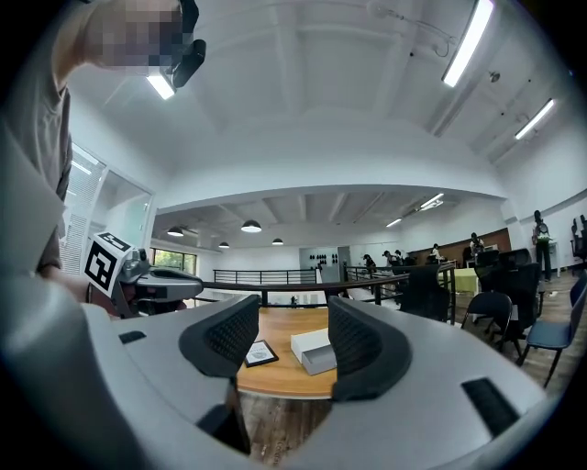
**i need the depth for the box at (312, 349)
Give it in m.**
Estimated at 0.494 m.

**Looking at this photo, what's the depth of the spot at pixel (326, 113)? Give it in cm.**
About 188.4 cm.

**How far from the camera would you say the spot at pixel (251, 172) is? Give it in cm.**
I'd say 176.8 cm.

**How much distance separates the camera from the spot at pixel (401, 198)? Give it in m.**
Looks like 3.911 m.

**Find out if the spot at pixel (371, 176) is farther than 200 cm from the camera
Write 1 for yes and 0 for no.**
0

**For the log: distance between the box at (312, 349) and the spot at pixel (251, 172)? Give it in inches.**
77.0 in

